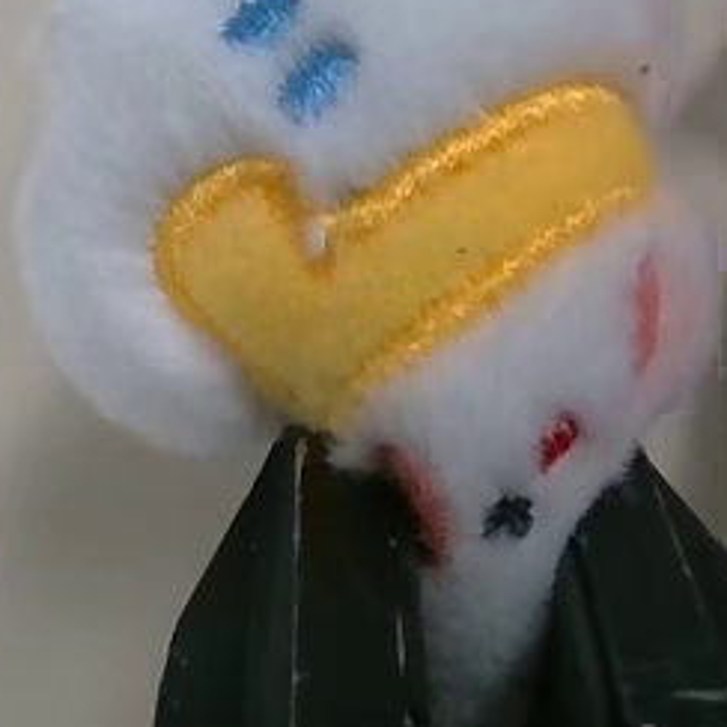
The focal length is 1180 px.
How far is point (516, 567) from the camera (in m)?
0.072
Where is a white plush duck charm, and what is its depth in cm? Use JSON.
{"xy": [353, 216], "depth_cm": 7.6}
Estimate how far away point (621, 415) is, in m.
0.075
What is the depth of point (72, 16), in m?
0.082
